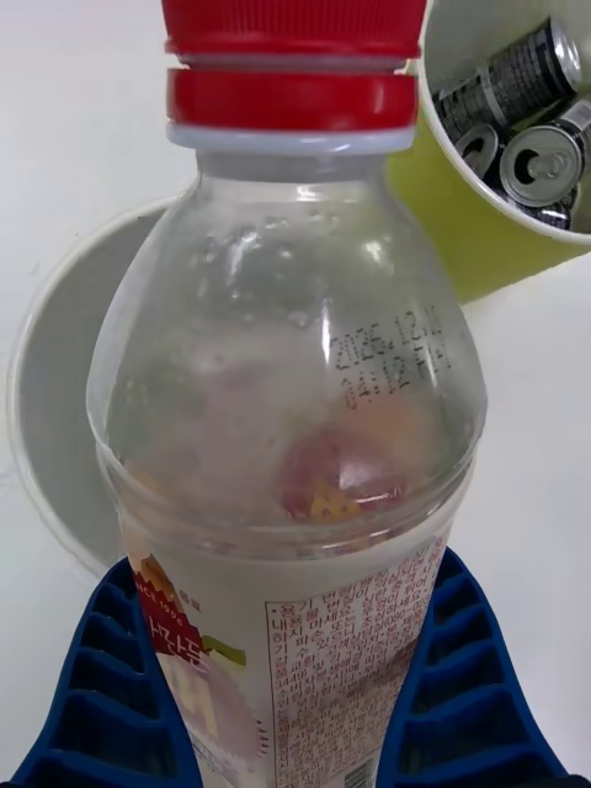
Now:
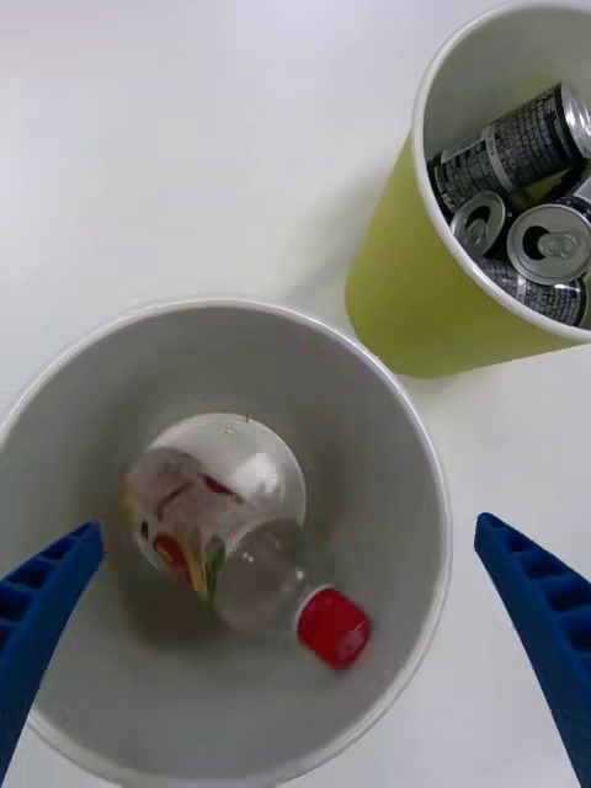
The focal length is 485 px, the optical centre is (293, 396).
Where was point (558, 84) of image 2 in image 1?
[547, 18]
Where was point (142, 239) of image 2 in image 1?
[153, 179]
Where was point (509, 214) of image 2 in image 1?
[501, 145]
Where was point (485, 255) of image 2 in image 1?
hidden
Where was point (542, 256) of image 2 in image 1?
[531, 179]
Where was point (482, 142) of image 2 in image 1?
[477, 76]
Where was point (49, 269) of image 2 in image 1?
[66, 205]
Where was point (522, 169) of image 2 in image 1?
[514, 102]
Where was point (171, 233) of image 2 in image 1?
[181, 174]
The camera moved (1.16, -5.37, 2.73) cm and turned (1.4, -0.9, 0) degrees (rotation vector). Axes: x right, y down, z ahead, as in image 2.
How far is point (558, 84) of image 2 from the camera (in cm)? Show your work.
In image 1: (547, 18)
Lens distortion: small
With the camera's turn undone = (547, 18) rotated by (-1.4, 0.9, 0) degrees = (552, 34)
Parallax in y = 34 - 84 = -50 px
Pixels from centre = 34 - 396 = -362 px
Depth = (focal length × move down - pixels from centre × move ahead) / parallax = (485 × (-5.37) - (-362) × 2.73) / (-50) = (-2604.45 - (-988.26)) / (-50) = -1616.19 / (-50) = 32.3 cm
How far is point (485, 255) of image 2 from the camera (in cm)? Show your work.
In image 1: hidden, so can't triangulate
Depth by eye ≈ 33.7 cm
